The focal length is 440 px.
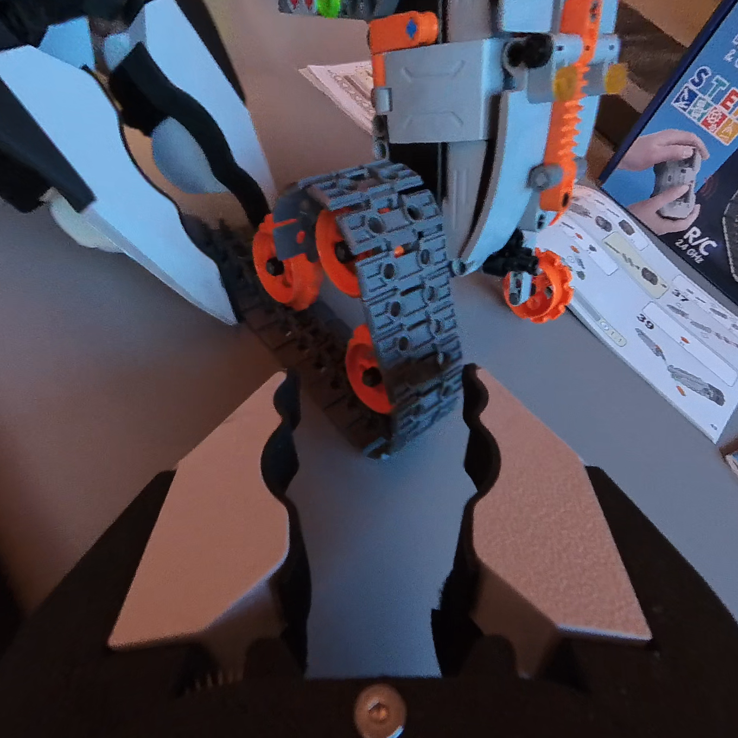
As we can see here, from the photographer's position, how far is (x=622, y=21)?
351.3 centimetres

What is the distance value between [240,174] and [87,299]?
3.23 inches

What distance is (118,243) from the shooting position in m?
0.165

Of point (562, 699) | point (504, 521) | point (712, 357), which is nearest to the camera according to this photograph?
point (562, 699)

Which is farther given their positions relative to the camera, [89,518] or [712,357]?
[712,357]

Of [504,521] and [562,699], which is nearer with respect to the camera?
[562,699]

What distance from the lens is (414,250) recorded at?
142mm

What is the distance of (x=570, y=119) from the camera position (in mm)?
143

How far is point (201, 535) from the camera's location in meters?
0.076

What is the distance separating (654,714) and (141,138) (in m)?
0.311

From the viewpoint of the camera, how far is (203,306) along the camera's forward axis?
0.186 meters

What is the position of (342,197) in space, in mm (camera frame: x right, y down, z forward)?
(-7, -48, 132)

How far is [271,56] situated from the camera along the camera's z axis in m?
0.344

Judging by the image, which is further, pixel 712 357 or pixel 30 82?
pixel 712 357

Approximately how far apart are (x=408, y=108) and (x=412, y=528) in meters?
0.146

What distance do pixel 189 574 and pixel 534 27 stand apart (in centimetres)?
15.4

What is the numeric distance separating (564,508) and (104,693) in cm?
7.6

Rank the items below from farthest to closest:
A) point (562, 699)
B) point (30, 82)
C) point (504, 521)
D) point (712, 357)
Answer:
point (712, 357) > point (30, 82) > point (504, 521) > point (562, 699)

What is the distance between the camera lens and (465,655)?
5.61 inches

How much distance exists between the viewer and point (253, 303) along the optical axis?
205mm

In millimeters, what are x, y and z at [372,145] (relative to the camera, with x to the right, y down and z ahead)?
(4, -147, 312)

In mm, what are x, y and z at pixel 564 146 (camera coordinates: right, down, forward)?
(64, -70, 146)

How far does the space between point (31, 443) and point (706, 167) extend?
41.0 cm
